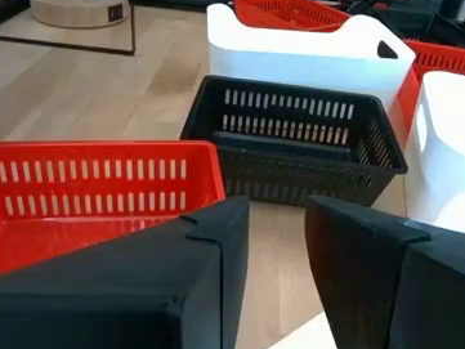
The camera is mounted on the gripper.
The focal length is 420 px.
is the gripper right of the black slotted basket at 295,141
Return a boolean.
false
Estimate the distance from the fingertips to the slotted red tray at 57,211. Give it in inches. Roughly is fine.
10 inches
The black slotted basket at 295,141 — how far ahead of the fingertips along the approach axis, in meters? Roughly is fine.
0.29 meters
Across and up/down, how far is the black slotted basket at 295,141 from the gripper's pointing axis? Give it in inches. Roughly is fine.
right by 2 inches, then down by 3 inches
